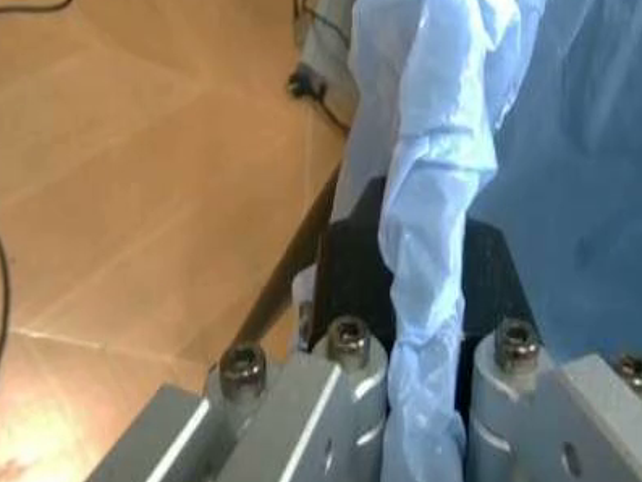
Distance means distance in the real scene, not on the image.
As the crow flies, the spot at (607, 154) to the spot at (114, 162) is 84.4 centimetres.
Between the spot at (607, 154) and the spot at (126, 23), the greater distance from the camera belongs to the spot at (126, 23).
Measured in 3D, the distance from the spot at (52, 392) to the spot at (105, 156) is 29.4 centimetres.
The camera is separated from the spot at (52, 392) by 76.8 centimetres.
The scene depth at the spot at (105, 156) is 89.6 centimetres.
The camera is separated from the spot at (149, 214) by 89.4 centimetres.
From the viewpoint of this photo, the spot at (114, 162) is 89.6 centimetres away.
